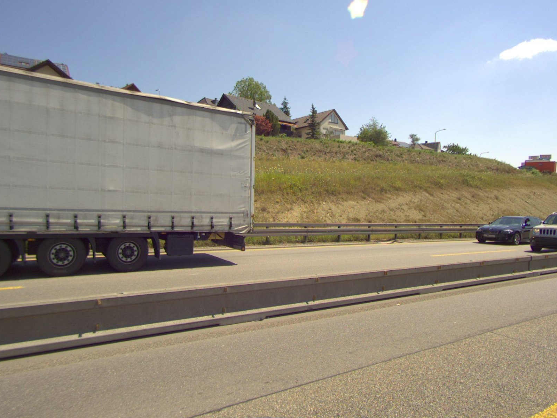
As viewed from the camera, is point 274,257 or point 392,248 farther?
point 392,248

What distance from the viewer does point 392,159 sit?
4997 cm

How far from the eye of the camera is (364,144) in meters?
51.4

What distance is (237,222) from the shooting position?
9.14 m

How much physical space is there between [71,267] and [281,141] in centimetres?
3893

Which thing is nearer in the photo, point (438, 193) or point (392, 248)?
point (392, 248)

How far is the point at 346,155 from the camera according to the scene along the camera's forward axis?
47.6 m

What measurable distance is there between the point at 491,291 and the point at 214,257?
666 cm

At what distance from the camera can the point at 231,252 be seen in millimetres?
11106

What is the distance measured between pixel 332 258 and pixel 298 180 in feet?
45.6

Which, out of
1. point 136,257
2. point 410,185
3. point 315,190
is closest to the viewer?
point 136,257

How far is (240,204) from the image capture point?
9187 mm

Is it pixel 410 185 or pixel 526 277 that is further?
pixel 410 185

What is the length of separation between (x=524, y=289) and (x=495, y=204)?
112 feet

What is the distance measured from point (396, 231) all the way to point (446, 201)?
15.3 meters

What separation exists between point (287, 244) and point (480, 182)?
3661 cm

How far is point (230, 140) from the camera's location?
29.5 feet

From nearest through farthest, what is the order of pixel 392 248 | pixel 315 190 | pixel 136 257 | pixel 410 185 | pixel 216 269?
pixel 216 269 < pixel 136 257 < pixel 392 248 < pixel 315 190 < pixel 410 185

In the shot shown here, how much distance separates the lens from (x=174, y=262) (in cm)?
871

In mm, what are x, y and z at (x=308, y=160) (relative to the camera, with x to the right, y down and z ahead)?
(3676, -5718, 42072)

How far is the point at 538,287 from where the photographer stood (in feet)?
23.0

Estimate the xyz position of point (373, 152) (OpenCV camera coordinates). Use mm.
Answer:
(13806, -7963, 50301)

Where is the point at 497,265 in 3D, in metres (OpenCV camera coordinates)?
(5.13, 1.28, 8.17)
